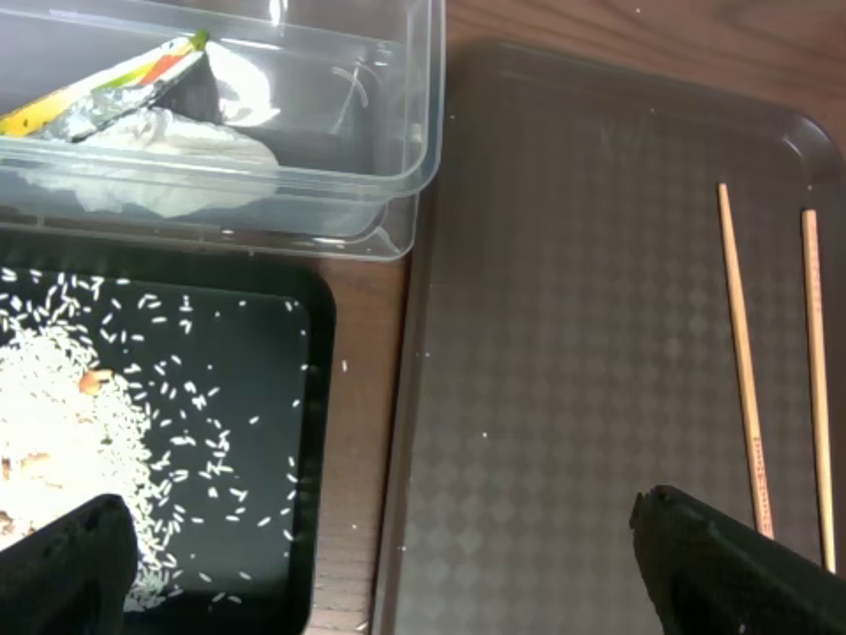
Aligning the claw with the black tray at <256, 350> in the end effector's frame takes 67 millimeters left and 81 millimeters down.
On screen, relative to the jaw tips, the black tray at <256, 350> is higher.
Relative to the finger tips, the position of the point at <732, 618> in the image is lower.
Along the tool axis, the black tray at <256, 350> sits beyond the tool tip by 203 millimeters.
